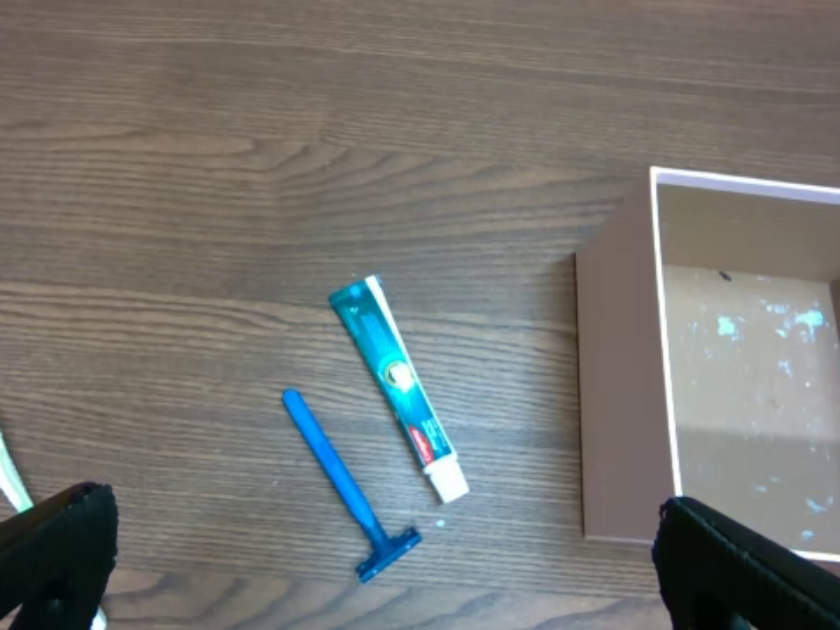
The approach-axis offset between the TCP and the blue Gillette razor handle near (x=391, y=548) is 15.1 cm.
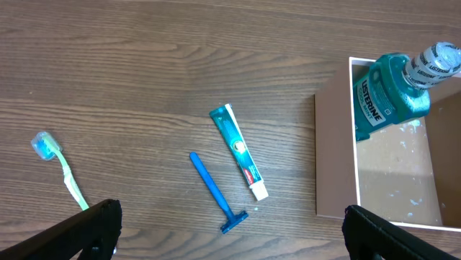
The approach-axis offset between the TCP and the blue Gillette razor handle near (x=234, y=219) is 14.9 cm.
